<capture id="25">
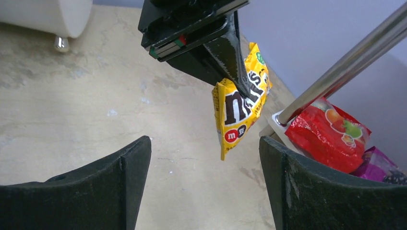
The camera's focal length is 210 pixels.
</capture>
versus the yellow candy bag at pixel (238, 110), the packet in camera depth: farther
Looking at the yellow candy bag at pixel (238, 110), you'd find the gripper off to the left in this shot.
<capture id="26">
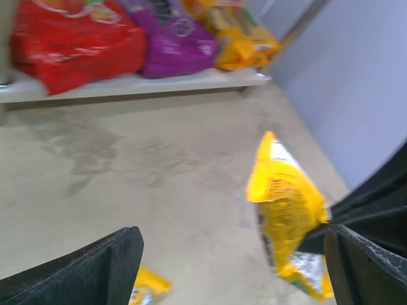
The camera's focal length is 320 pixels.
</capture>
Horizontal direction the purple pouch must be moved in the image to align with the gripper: right.
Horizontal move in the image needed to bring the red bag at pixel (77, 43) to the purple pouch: right.
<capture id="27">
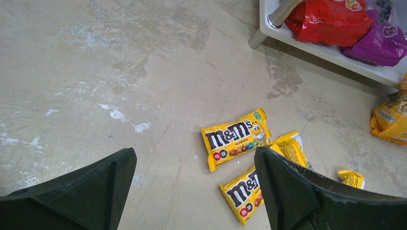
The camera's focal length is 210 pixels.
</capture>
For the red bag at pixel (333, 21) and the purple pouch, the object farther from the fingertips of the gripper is the purple pouch.
